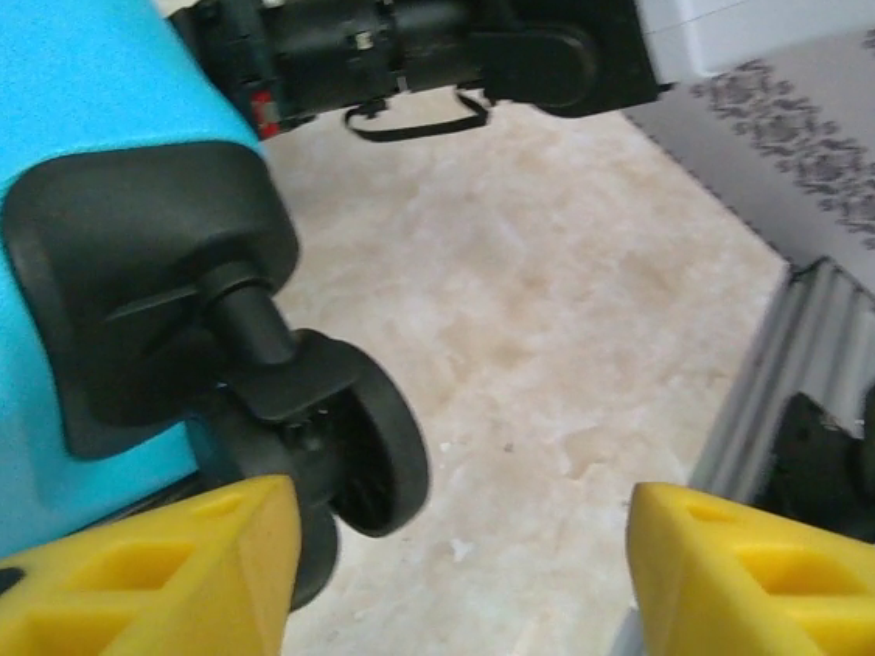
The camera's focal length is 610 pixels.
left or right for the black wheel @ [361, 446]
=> left
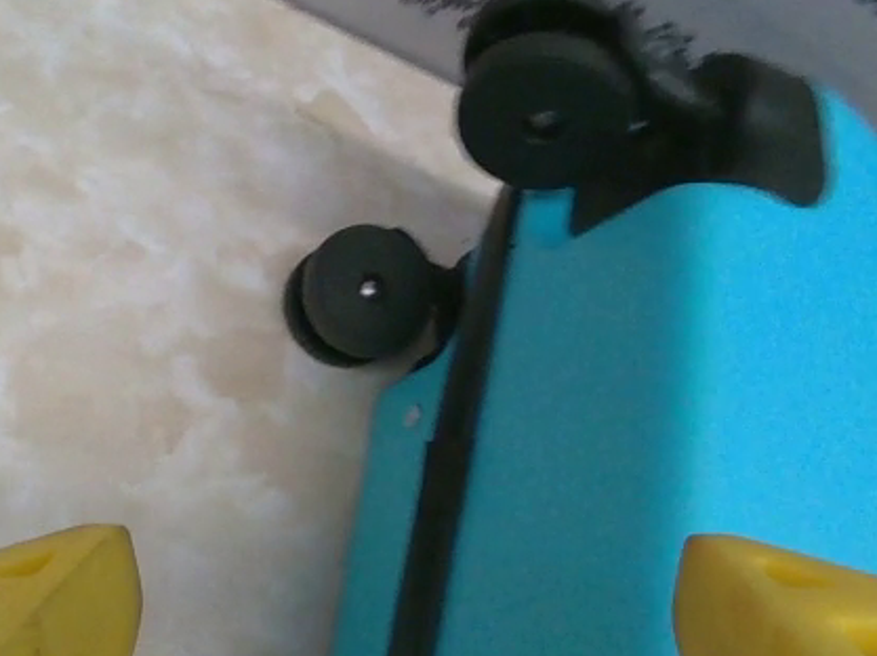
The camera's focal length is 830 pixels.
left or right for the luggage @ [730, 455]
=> right
